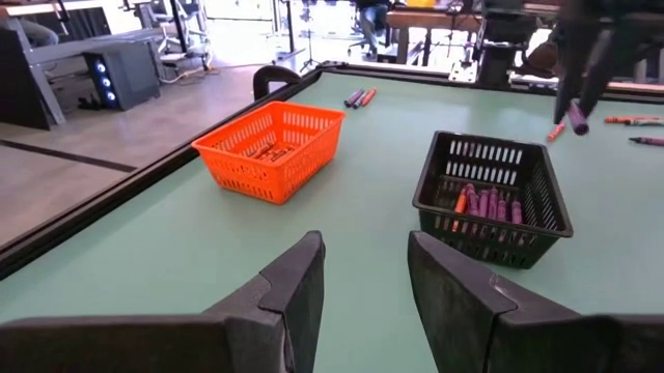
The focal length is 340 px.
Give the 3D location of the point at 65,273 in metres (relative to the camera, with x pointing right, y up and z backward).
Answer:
(-0.236, -0.074, -0.292)

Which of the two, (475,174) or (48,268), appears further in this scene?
(475,174)

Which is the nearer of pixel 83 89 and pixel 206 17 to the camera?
pixel 83 89

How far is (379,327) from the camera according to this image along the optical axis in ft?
0.80

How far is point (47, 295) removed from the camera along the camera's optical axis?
0.885 feet

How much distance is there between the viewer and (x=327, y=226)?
34.3cm

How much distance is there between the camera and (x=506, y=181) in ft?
1.30

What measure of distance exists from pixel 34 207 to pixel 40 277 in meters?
1.74

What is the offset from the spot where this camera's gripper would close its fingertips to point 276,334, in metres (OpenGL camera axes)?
(-0.020, -0.005, 0.055)

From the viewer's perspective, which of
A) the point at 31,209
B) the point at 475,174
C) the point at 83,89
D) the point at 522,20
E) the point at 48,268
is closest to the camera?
the point at 48,268

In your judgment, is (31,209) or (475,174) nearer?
(475,174)

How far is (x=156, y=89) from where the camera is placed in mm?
2893

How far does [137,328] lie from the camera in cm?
3.5

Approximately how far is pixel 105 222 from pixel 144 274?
105mm

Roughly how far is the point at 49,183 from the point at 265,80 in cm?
174.1

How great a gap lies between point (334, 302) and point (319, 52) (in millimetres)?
3478

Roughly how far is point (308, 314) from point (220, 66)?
3.97 m

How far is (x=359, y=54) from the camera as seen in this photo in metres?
3.33

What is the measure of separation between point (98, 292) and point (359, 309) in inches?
8.42

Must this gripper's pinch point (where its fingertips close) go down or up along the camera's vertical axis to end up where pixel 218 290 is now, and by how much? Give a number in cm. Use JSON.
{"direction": "down", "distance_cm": 6.5}

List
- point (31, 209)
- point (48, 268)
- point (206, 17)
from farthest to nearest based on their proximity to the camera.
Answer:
point (206, 17) → point (31, 209) → point (48, 268)

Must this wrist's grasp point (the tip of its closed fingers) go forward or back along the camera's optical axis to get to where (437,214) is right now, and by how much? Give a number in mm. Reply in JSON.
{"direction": "forward", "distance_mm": 181}

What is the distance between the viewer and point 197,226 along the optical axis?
34.4 cm

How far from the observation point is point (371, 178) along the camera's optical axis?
1.382 ft

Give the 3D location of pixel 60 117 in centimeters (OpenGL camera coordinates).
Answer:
(-199.1, 51.6, -240.8)

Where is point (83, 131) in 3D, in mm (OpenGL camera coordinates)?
(-1766, 404, -2332)

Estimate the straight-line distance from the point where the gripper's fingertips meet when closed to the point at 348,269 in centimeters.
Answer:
19.1
